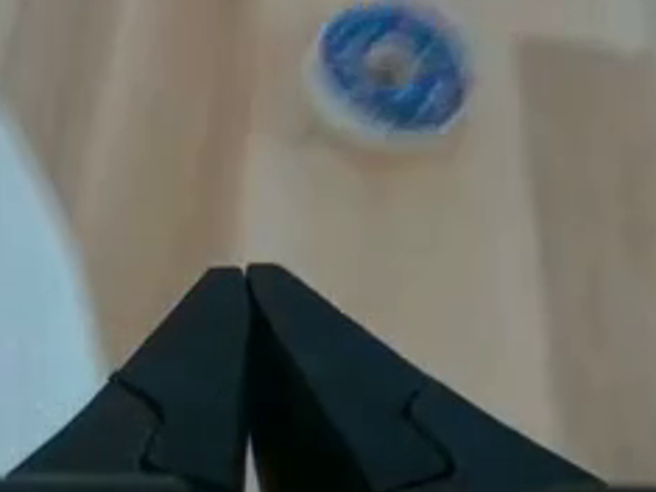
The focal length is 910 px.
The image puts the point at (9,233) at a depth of 23.7 cm.
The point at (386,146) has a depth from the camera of 27.7 cm.
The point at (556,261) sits 27.6 cm from the camera.
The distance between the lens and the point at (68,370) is 22.5 cm.
